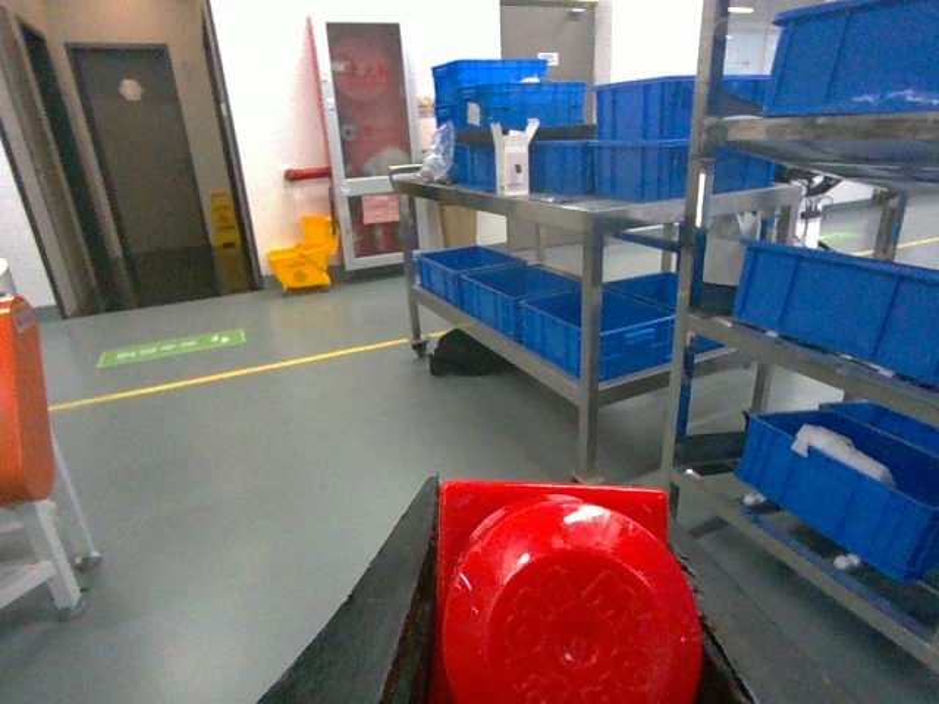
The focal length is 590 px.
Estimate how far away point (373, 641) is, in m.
0.064
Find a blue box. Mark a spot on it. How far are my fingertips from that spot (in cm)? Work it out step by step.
Where the fingertips would meet: pixel (530, 500), depth: about 10.1 cm
Blue box: pixel (885, 524), depth: about 113.5 cm
Ahead = object depth - fingertip depth = 113.5 - 10.1 = 103.4 cm
Right of the fingertips: about 77.8 cm
Down from the fingertips: about 28.0 cm
Total distance = sqrt(ahead^2 + right^2 + down^2) = sqrt(103.4^2 + 77.8^2 + 28.0^2) = 132.4 cm
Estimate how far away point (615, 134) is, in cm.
179.1
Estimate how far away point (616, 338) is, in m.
1.720
